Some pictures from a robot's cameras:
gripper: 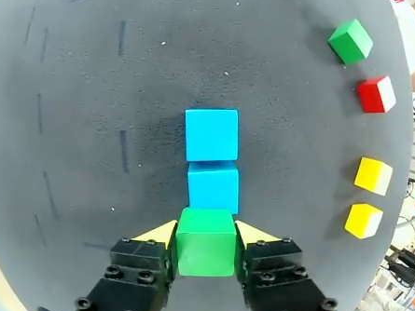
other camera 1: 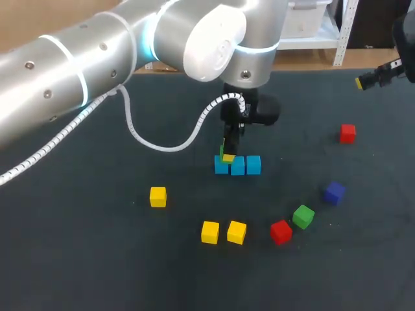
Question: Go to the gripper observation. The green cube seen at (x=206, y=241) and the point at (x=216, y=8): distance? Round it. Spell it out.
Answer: Sixteen centimetres

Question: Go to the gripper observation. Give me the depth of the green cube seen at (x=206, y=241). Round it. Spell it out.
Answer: Nine centimetres

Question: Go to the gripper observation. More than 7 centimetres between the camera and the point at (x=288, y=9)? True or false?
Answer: True

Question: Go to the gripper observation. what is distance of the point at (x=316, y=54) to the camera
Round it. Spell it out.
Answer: Fourteen centimetres

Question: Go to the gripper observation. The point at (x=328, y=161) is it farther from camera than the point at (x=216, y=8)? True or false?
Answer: True

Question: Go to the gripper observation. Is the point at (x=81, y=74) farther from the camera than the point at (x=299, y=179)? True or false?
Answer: False

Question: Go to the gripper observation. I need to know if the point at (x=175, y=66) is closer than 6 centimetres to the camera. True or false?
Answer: False

